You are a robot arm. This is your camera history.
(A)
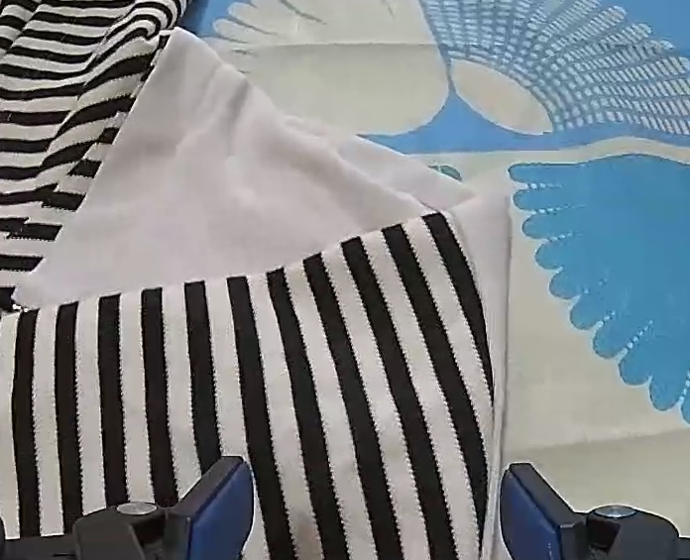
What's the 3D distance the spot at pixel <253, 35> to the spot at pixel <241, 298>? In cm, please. 16.5
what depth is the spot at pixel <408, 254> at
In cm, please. 26.7
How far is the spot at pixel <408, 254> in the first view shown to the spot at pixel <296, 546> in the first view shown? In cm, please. 11.1
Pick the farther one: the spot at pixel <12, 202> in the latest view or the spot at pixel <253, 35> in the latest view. spot at pixel <253, 35> in the latest view
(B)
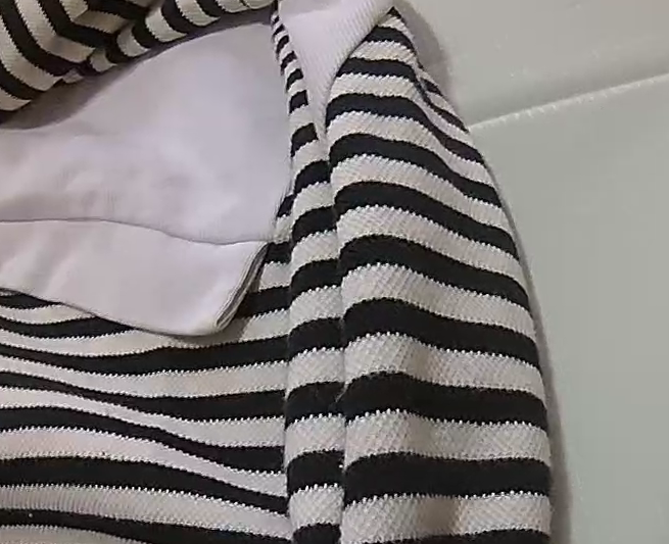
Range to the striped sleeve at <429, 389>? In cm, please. 16.0
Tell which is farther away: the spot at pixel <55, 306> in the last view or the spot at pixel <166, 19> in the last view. spot at pixel <166, 19> in the last view
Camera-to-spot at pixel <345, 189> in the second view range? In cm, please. 19.4
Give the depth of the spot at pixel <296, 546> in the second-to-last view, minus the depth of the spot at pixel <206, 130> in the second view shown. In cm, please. -4.3
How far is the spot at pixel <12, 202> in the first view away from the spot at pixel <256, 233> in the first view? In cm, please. 11.5
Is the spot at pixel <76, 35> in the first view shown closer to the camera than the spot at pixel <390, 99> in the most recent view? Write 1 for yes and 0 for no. 0
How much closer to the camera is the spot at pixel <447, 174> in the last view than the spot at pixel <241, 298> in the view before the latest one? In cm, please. 5.8
